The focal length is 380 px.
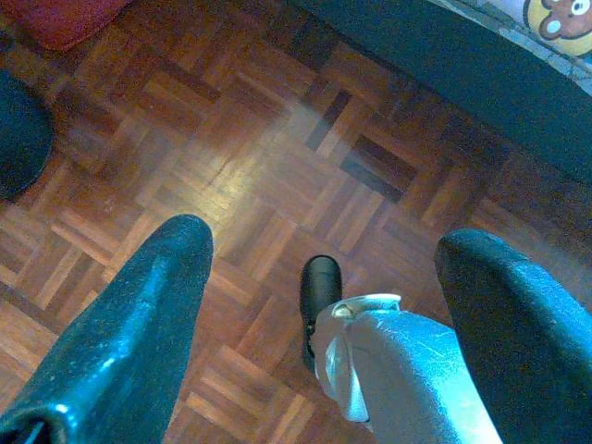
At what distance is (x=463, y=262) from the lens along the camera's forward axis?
89 mm

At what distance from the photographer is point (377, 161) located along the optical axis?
677 millimetres

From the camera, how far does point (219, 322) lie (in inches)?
25.92

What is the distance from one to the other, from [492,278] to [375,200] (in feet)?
1.998

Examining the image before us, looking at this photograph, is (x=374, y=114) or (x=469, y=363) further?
(x=374, y=114)

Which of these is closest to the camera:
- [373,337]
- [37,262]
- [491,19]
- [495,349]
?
[495,349]

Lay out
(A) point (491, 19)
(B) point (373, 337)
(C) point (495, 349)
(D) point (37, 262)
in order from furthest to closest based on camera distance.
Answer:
(D) point (37, 262)
(A) point (491, 19)
(B) point (373, 337)
(C) point (495, 349)

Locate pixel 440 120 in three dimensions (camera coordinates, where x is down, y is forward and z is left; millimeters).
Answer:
(-186, 682, -269)

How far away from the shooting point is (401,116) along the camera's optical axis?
681 mm

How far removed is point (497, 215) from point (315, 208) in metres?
0.335

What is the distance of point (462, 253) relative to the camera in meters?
0.089

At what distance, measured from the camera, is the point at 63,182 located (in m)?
0.666

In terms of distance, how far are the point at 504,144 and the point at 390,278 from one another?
329 mm

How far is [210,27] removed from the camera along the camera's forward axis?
0.681m

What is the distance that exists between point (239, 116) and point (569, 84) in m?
0.496

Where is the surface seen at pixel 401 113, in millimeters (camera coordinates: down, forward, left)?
(-199, 681, -197)

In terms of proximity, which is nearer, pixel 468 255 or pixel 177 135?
pixel 468 255

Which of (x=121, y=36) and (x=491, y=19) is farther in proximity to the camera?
(x=121, y=36)

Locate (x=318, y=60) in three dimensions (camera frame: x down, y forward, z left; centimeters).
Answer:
(-29.5, 68.0, -4.4)

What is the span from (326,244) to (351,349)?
0.394 m

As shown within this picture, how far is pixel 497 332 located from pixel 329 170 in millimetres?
611

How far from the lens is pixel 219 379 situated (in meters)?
0.654

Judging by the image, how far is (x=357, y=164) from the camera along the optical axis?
2.217 ft
